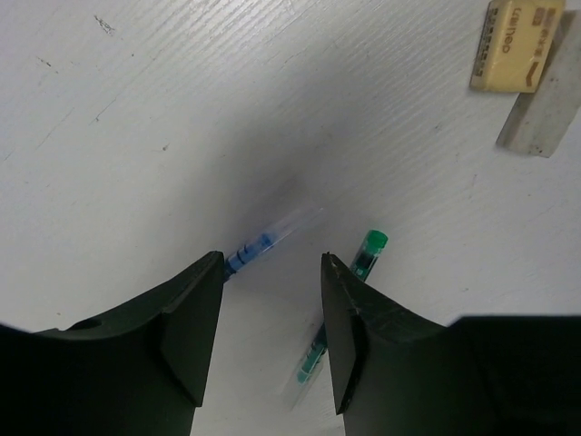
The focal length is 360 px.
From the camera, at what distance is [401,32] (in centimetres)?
14.2

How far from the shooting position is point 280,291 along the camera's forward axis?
20.3cm

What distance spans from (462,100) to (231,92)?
0.101 metres

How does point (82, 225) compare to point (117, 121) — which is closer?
point (117, 121)

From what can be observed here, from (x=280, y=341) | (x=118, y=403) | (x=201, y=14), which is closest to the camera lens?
(x=118, y=403)

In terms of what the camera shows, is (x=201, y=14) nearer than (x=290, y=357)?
Yes

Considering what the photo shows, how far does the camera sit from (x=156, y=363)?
0.248 feet

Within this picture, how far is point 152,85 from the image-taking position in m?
0.153

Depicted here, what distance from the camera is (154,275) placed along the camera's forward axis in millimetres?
199

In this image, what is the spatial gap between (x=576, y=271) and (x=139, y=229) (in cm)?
23.8

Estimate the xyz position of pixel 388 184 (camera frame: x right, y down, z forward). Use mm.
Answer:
(51, -18, 173)

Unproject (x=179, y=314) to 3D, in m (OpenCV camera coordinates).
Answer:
(-0.027, 0.024, 0.091)

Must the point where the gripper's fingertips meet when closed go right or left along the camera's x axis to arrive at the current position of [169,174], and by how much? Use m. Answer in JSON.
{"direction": "left", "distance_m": 0.050}

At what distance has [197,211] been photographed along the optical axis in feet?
0.591

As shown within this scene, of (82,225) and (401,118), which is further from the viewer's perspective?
(82,225)

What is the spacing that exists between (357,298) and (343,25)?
4.31 inches

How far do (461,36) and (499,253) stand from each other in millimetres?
113

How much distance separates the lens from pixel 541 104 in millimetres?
144

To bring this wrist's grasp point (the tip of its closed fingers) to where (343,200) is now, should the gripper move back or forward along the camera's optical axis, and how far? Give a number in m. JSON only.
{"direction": "forward", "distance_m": 0.027}

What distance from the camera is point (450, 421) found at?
0.132 ft

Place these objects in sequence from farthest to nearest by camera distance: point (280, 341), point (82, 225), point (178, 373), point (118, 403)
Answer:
1. point (280, 341)
2. point (82, 225)
3. point (178, 373)
4. point (118, 403)

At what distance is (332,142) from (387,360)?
0.124 meters

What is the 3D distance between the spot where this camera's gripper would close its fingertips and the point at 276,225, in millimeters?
37

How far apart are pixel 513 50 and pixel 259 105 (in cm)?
10.2

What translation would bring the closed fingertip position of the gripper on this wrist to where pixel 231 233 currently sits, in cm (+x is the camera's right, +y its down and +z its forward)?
(-2.2, -1.0, 3.7)

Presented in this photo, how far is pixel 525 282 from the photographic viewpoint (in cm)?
19.9

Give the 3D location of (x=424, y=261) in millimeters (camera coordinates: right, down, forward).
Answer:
(76, 22, 193)
